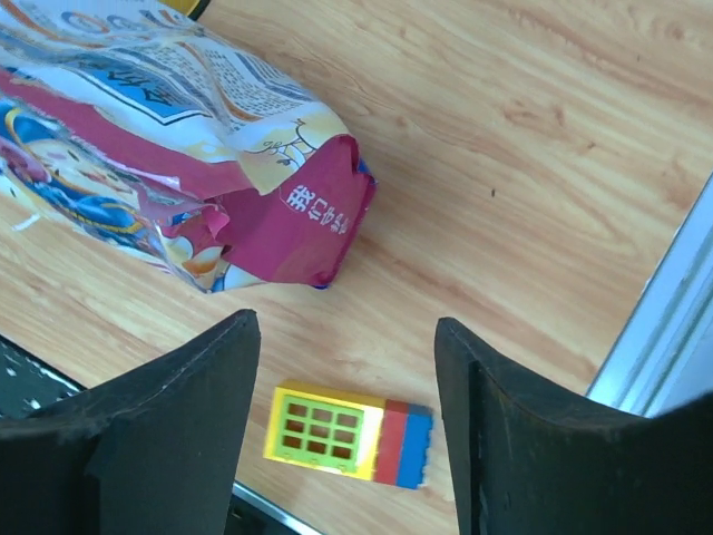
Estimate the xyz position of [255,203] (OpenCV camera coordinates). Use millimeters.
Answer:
(-53, -34, 252)

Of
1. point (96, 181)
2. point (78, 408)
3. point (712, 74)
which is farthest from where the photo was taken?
point (712, 74)

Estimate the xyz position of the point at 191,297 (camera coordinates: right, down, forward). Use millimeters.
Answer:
(-158, 28, 459)

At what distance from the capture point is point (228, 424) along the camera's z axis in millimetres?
117

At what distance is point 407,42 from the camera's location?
43.8cm

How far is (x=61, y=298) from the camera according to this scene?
474 mm

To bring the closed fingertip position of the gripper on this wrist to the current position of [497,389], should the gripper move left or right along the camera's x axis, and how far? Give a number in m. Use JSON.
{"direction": "right", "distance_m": 0.029}

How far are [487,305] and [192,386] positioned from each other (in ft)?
1.210

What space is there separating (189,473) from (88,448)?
0.037 m

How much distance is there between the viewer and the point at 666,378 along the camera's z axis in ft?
1.459

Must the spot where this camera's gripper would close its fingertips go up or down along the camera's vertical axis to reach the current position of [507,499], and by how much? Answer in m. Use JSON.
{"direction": "down", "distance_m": 0.018}

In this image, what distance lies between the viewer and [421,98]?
1.431 ft

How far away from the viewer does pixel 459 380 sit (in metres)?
0.106

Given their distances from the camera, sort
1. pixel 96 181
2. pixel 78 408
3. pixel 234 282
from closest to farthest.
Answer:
pixel 78 408
pixel 96 181
pixel 234 282

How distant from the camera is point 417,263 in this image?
437 millimetres

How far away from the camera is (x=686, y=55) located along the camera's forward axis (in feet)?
1.350

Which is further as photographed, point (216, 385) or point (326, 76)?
point (326, 76)

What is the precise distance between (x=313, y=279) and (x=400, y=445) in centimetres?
15.9

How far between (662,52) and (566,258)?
200mm

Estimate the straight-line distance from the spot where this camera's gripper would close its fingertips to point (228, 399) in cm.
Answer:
4.5

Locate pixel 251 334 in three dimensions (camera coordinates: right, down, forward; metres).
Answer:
(-0.031, 0.020, 0.140)

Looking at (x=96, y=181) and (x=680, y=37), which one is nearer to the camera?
(x=96, y=181)

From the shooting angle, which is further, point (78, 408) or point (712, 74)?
point (712, 74)

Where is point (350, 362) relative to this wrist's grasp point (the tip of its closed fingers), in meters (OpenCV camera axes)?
(-0.002, 0.071, 0.294)

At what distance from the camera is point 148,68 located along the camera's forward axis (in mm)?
215

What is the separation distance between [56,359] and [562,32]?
571 mm

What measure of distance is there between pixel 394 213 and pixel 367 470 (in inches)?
8.94
